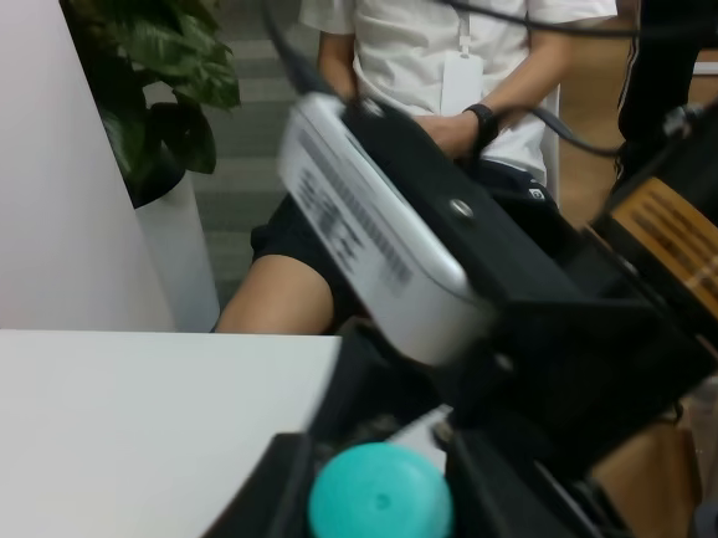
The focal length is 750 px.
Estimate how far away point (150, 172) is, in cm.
150.3
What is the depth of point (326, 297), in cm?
103.9
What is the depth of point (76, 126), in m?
0.97
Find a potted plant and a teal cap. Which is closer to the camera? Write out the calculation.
Potted plant: pixel (134, 44), depth ≈ 126.7 cm
Teal cap: pixel (380, 500), depth ≈ 10.5 cm
Compare the depths: 10.5 < 126.7
Closer: teal cap
